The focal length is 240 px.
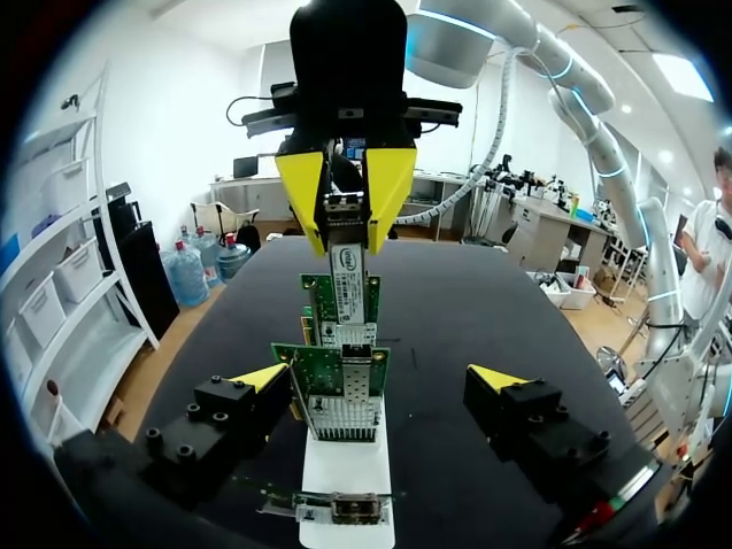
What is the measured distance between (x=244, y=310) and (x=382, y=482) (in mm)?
333

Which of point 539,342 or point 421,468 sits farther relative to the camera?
point 539,342

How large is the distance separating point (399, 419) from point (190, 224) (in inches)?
101.76

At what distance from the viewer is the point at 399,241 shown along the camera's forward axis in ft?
2.114

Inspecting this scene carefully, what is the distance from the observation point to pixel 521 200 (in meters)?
1.674

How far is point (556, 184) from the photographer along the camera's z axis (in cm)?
209.4

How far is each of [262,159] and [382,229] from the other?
3.212 m

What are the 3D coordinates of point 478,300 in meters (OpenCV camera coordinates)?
(0.213, 0.049, 0.421)

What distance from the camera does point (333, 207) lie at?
0.115 metres

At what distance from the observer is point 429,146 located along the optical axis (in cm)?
249.7

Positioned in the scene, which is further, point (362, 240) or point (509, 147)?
point (509, 147)

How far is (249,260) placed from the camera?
0.533 metres

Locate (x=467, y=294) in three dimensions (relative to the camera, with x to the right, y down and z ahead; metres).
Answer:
(0.195, 0.038, 0.437)

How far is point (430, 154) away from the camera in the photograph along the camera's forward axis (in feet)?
8.308

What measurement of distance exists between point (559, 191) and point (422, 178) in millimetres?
1747

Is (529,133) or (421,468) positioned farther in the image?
(529,133)

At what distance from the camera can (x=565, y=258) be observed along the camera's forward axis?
1.638 m

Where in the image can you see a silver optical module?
(346, 254)
